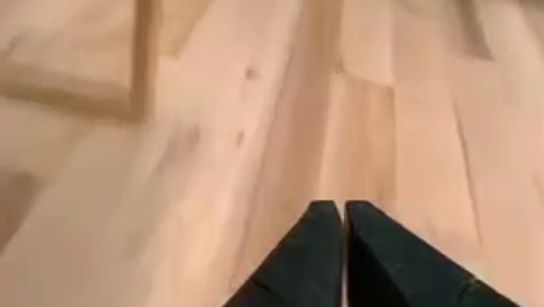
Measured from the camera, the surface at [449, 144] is 410 mm away.
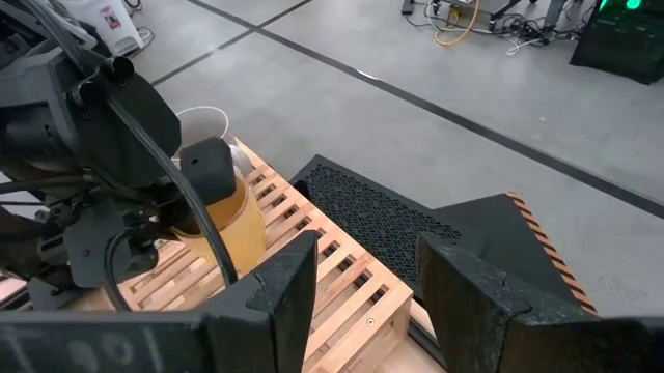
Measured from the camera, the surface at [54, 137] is 166 mm away.
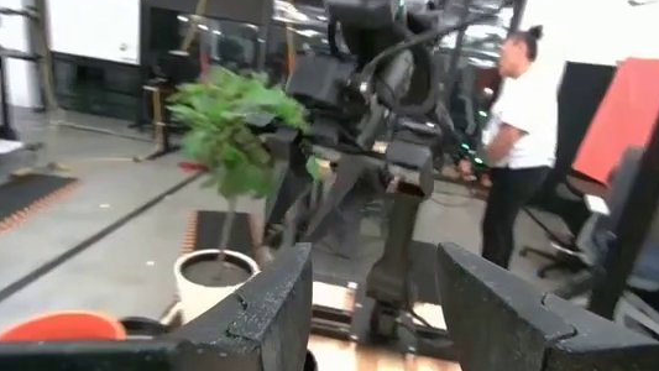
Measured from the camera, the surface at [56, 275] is 2223 mm away.
